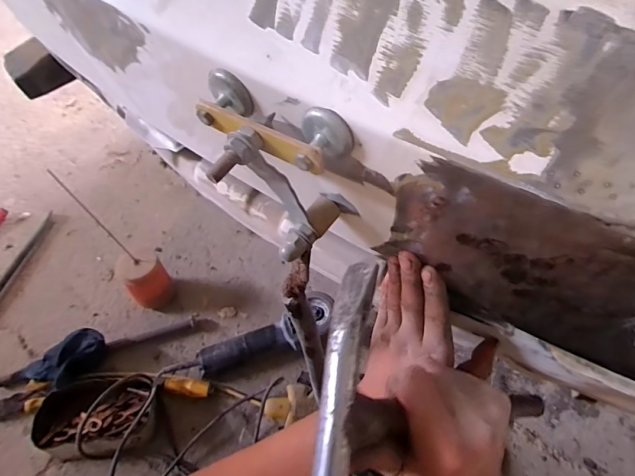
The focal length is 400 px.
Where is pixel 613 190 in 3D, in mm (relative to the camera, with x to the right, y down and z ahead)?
(136, -22, 181)

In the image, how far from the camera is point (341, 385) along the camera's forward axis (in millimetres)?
201

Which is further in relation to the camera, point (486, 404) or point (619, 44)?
point (486, 404)

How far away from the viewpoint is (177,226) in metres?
1.03

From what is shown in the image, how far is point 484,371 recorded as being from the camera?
355 mm

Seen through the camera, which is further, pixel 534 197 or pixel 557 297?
pixel 557 297

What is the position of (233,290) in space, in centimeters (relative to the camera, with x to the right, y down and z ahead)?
(-19.2, 12.0, 91.7)

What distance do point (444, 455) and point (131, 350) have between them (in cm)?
75.9

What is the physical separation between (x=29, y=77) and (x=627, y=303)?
838 millimetres

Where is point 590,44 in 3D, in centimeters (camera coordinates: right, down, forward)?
(10.9, -7.7, 15.7)

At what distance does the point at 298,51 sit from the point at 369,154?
7.0cm

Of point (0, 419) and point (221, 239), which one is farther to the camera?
point (221, 239)

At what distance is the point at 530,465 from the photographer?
75.6 centimetres

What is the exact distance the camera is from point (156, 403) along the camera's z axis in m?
0.77

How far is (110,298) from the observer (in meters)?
0.90

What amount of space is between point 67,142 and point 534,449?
4.622ft

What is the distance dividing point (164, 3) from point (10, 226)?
3.321 feet

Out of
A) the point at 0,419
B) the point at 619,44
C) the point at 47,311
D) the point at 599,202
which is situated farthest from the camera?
the point at 47,311

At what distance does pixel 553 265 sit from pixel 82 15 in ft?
1.31

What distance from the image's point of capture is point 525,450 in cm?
77.3

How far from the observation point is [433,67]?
0.19m

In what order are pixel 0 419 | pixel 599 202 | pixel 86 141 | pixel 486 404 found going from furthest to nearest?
pixel 86 141 > pixel 0 419 > pixel 486 404 > pixel 599 202

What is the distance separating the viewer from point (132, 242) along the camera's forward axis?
3.226ft
